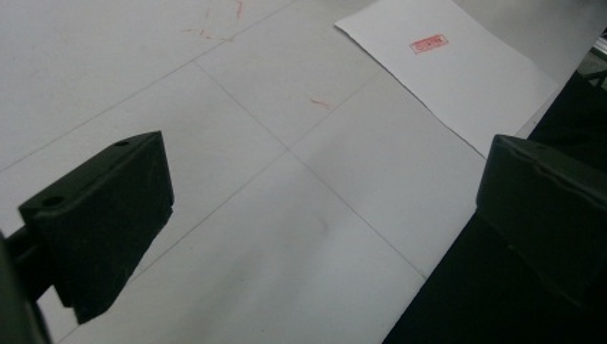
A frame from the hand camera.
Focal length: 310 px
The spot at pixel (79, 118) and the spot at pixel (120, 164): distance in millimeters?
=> 145
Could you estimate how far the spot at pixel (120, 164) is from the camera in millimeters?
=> 71
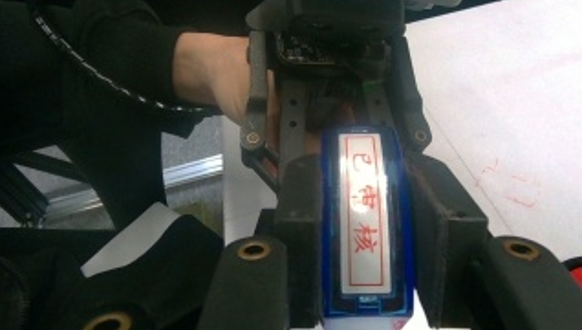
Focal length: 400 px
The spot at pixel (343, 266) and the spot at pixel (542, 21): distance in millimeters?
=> 492
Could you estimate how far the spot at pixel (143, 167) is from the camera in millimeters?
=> 445
